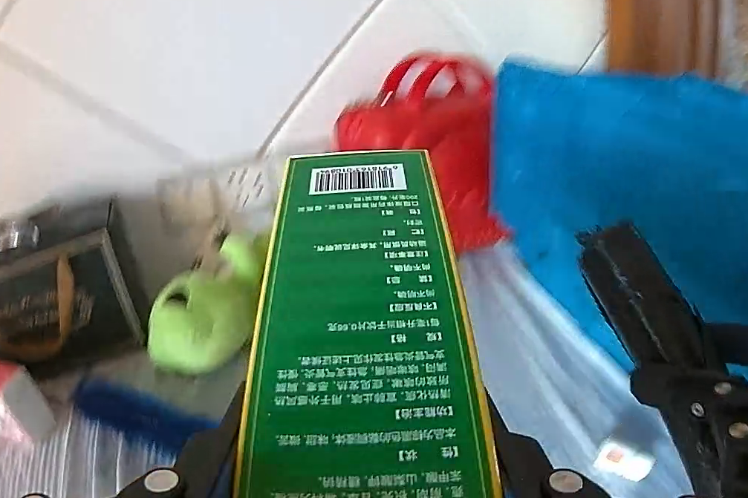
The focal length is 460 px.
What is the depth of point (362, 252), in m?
0.12
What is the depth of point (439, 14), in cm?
62.7
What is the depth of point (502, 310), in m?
0.57
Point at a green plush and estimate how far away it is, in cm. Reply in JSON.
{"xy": [200, 316], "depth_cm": 43.8}
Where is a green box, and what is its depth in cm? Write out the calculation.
Location: (368, 405)
Edges: (245, 403), (490, 420)
Span in the image = √((490 − 245)² + (420 − 403)²) = 246 px
Real span ≈ 5.1 cm
Depth = focal length × real span ÷ span in the image = 460 × 5.1 ÷ 246 = 9.5 cm
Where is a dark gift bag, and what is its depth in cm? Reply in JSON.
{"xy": [36, 295], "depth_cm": 44.2}
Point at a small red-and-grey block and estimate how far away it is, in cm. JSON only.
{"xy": [3, 403], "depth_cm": 35.8}
